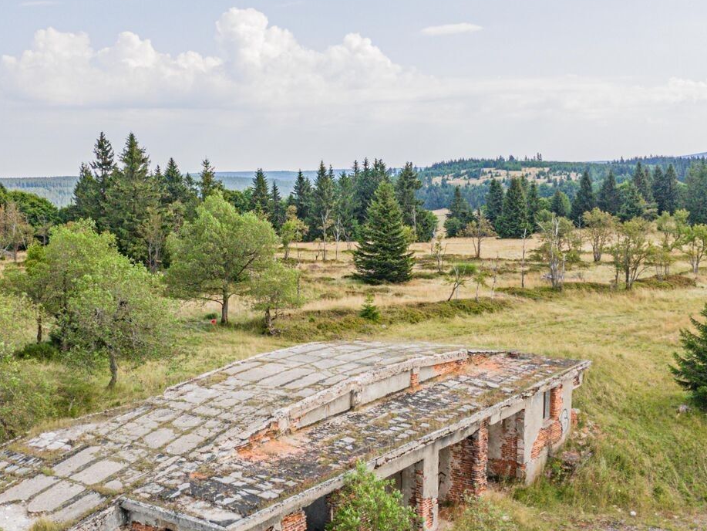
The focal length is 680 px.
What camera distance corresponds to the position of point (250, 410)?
550 inches

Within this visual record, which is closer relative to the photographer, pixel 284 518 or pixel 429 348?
pixel 284 518

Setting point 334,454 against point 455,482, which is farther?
point 455,482

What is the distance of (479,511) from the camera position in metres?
12.0

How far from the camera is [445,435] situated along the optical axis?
1405 cm

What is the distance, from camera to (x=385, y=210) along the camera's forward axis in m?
49.9

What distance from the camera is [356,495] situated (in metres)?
10.6

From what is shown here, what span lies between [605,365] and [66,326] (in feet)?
61.5

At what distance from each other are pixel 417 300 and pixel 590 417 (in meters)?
19.4

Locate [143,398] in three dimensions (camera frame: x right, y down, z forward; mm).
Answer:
(-5437, 3450, 17044)

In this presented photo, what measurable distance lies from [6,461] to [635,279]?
44.8 m

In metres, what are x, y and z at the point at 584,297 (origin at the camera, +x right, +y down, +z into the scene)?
(14.36, 2.08, 43.08)

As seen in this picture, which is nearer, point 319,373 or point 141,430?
point 141,430

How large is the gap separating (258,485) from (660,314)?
31888 mm

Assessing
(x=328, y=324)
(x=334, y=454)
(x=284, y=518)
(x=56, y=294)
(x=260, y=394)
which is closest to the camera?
(x=284, y=518)

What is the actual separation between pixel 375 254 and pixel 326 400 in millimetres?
35234

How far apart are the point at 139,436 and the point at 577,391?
15142 mm

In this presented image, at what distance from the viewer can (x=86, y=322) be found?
738 inches

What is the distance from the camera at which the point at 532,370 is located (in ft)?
63.5

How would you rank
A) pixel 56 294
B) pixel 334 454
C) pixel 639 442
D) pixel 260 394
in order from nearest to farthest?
pixel 334 454, pixel 260 394, pixel 639 442, pixel 56 294

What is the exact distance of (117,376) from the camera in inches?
806

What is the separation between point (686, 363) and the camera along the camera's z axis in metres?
22.6

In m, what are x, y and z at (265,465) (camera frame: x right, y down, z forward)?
(-1.58, 3.57, 11.82)
